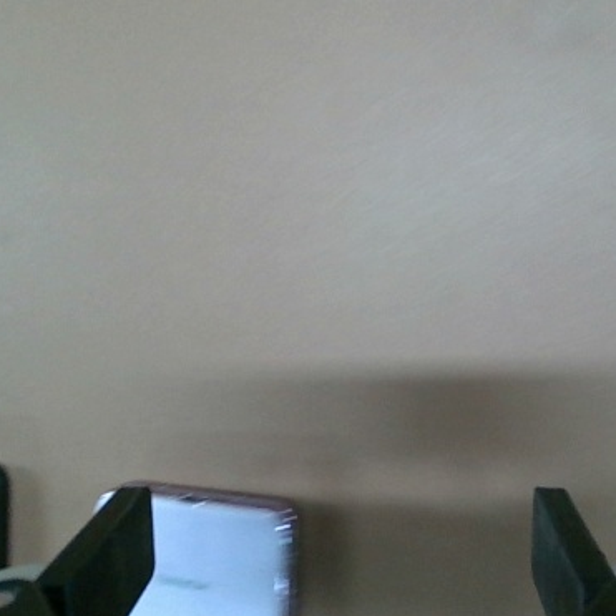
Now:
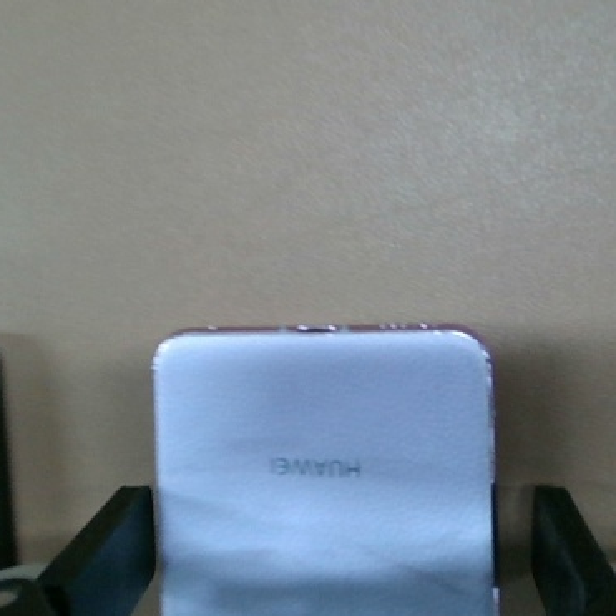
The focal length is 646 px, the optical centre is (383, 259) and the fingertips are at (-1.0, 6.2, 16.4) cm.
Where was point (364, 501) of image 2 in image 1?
[207, 606]
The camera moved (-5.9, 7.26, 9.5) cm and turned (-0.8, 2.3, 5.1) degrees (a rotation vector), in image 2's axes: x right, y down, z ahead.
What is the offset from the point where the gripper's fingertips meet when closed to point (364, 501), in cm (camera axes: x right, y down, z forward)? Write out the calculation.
In image 1: (207, 606)
Lens distortion: small
With the camera's turn undone = (207, 606) rotated by (0.8, -2.3, -5.1) degrees = (212, 614)
Shift in x = 212 − 364 = -152 px
Pixels from centre = 212 − 383 = -171 px
Depth = (focal length × move right − pixels from centre × move ahead) / shift = (646 × (-5.9) − (-171) × 9.5) / (-152) = (-3811.4 − (-1624.5)) / (-152) = -2186.9 / (-152) = 14.4 cm
Right of the camera = (x − centre x) × depth / focal length = (364 − 383) × 14.4 / 646 = -0.4 cm
Down from the camera = (y − centre y) × depth / focal length = (501 − 259) × 14.4 / 646 = 5.4 cm
From the fingertips = (right, down, depth) − fingertips = (-0.4, 5.4, 14.4) − (-1.0, 6.2, 16.4) = (0.6, -0.8, -2.0) cm
Would closing now pinch that exact spot? yes
